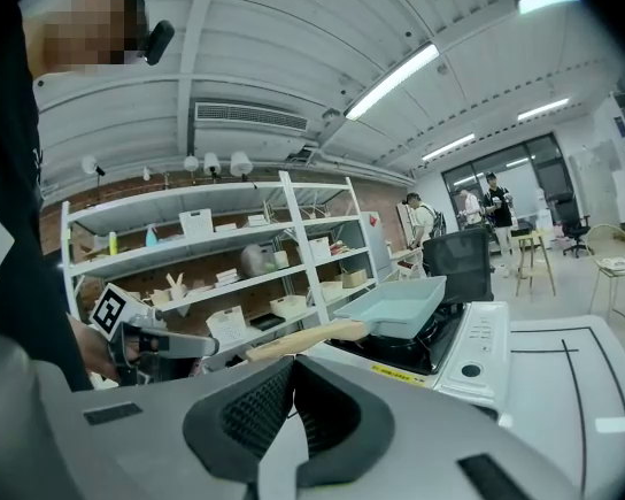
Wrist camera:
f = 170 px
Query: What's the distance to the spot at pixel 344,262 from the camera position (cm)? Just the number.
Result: 265.2
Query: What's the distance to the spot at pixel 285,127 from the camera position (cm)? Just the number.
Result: 179.3
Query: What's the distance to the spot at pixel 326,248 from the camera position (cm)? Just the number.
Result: 186.9
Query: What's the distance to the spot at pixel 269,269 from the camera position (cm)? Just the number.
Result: 146.2
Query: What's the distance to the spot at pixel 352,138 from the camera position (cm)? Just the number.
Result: 287.6
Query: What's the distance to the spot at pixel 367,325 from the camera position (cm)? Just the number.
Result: 23.8
